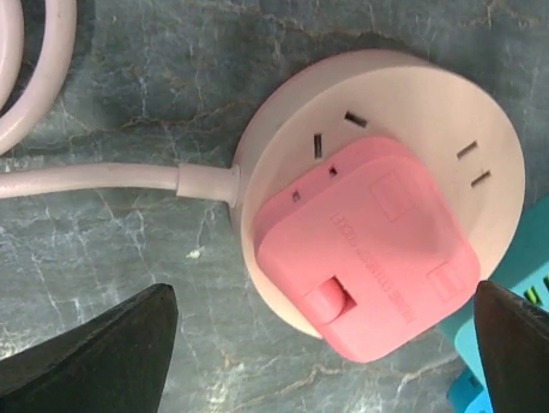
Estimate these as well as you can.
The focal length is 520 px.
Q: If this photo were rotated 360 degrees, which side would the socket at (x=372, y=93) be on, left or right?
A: Right
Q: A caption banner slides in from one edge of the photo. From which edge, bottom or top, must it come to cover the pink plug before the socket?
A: Bottom
